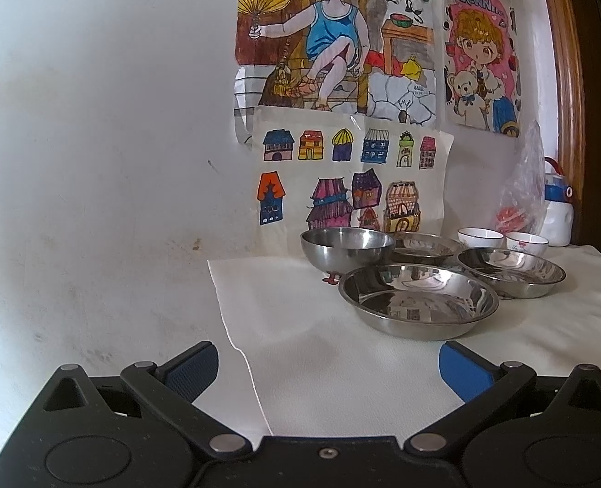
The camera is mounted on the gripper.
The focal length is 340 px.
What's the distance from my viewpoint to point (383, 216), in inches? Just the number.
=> 23.3
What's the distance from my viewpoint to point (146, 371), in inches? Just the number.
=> 3.5
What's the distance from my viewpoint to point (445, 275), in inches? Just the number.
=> 14.7
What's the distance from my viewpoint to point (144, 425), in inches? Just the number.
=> 2.4
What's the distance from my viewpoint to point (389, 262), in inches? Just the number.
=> 16.3
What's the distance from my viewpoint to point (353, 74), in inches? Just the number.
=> 20.4
